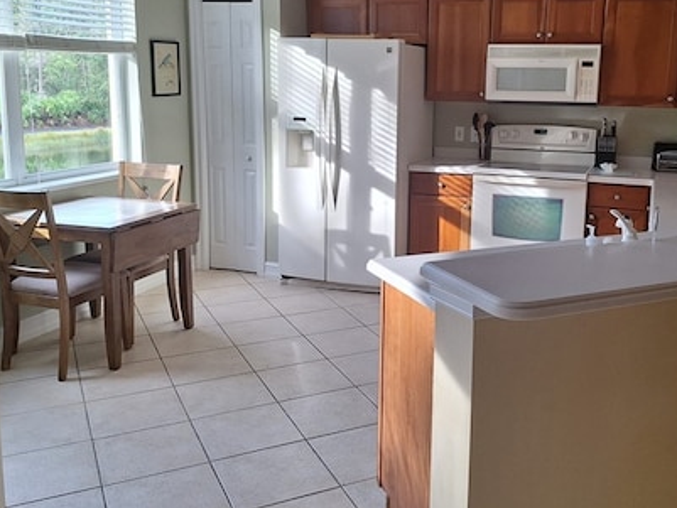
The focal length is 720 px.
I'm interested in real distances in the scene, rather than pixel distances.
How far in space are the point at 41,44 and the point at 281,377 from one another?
2264mm

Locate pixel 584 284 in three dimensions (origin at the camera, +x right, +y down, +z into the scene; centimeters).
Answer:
(59, 7, 170)

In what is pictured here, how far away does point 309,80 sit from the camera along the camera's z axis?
473 centimetres

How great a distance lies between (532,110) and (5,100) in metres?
3.28

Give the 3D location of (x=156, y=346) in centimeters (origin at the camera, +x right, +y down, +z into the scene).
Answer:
(-97, 49, 406)

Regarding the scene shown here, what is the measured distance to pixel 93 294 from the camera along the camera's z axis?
3749 millimetres

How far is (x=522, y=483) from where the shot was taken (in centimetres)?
181

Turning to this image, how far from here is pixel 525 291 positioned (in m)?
1.62

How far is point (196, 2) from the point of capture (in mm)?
5034

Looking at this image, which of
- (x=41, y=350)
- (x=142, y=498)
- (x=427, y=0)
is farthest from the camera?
(x=427, y=0)

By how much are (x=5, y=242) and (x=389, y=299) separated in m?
2.20

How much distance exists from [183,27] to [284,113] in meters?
0.98

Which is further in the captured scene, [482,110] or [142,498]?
[482,110]

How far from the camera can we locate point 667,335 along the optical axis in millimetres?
1849

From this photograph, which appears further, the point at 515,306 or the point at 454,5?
the point at 454,5

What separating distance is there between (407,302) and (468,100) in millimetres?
3018

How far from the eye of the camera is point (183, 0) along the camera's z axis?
16.5ft

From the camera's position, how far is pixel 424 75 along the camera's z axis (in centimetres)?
490

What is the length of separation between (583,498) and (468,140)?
3.61 meters

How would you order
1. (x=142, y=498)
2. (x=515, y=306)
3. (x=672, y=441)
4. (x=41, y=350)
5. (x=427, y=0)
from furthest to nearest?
1. (x=427, y=0)
2. (x=41, y=350)
3. (x=142, y=498)
4. (x=672, y=441)
5. (x=515, y=306)

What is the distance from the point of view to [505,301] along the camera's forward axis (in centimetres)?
155

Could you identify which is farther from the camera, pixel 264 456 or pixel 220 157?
pixel 220 157

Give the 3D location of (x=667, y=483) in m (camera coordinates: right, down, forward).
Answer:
(0.92, 0.64, 1.98)
